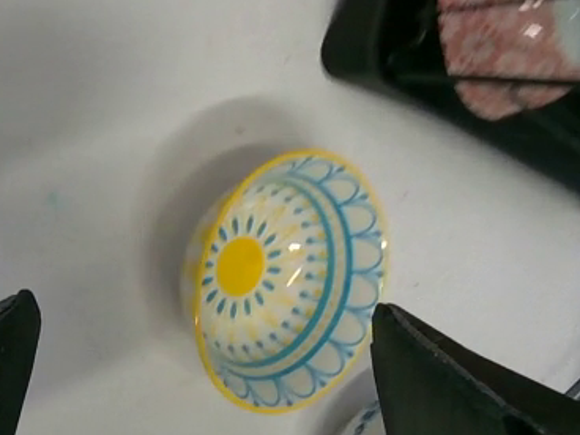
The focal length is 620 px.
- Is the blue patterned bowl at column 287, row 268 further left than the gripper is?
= no
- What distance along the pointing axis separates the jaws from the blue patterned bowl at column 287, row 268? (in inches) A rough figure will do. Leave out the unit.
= 5
